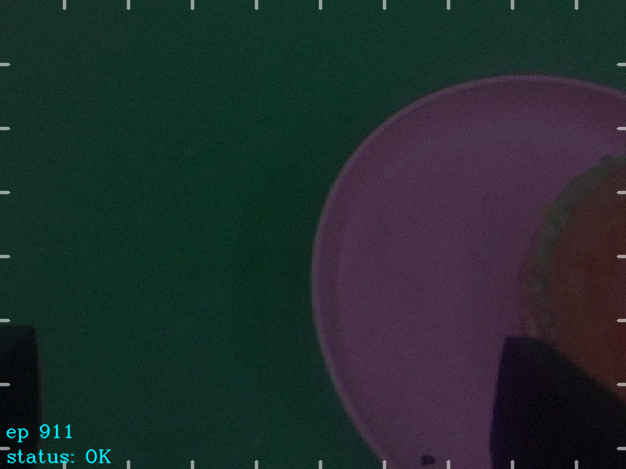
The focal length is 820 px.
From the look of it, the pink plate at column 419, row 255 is 0.385 m from the camera.
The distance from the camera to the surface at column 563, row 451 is 0.103 m.
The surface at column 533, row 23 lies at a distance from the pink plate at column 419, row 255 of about 0.152 m.
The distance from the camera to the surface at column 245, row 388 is 0.361 m.
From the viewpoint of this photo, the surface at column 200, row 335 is 0.369 m away.
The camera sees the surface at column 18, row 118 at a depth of 0.411 m.
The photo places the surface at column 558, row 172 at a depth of 0.404 m.
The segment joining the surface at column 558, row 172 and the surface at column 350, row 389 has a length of 0.149 m.
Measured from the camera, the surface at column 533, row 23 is 0.441 m away.
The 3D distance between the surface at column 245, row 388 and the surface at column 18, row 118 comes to 0.182 m.
